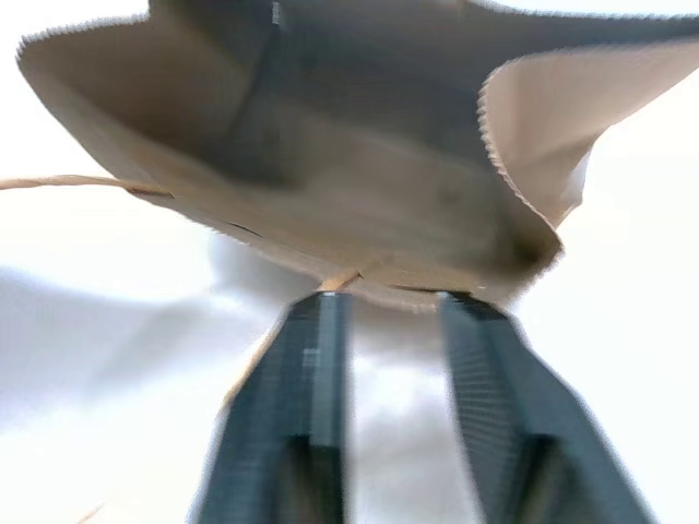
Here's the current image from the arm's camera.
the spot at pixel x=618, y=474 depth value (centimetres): 5.9
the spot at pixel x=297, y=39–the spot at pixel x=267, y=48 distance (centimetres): 1.4
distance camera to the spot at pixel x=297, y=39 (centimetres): 18.6
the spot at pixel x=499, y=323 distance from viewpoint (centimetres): 7.6
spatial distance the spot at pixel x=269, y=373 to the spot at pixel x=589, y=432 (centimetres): 4.7
